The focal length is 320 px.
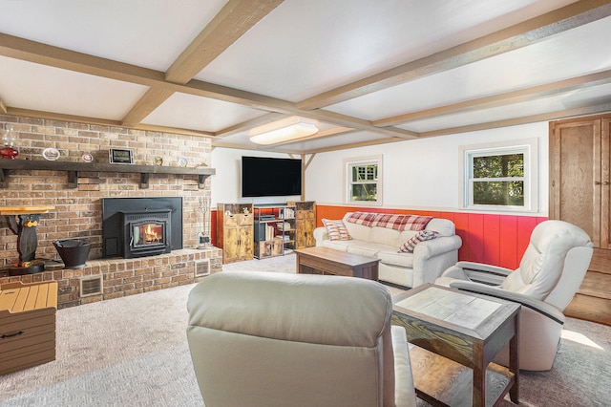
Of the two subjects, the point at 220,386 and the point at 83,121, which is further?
the point at 83,121

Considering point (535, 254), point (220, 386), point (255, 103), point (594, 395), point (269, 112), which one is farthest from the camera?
point (269, 112)

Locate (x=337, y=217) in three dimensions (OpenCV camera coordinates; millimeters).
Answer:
(671, 290, 6625)

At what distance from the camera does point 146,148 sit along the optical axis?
4590mm

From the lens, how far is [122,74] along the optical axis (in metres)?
2.27

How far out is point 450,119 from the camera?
13.4 feet

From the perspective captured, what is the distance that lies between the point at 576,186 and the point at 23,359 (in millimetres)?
5198

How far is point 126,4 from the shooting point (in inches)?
61.7

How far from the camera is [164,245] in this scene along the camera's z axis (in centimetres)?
447

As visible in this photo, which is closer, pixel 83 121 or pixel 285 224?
pixel 83 121

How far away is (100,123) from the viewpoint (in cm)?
411

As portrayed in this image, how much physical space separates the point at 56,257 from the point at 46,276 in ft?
1.77

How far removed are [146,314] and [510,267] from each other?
4500mm

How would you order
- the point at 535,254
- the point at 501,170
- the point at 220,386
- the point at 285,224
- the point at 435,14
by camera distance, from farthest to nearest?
the point at 285,224
the point at 501,170
the point at 535,254
the point at 435,14
the point at 220,386

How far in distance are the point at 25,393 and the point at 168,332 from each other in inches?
41.6

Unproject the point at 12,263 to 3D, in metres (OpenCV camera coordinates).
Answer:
(-3.45, 0.70, 3.73)

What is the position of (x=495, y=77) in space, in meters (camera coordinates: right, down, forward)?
(1.58, -1.04, 2.63)

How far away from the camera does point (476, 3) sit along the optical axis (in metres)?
1.56

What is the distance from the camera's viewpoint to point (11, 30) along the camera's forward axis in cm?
178

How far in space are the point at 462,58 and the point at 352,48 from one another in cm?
72

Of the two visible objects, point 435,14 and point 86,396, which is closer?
point 435,14

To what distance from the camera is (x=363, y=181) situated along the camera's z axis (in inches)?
244

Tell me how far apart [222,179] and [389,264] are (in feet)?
11.4
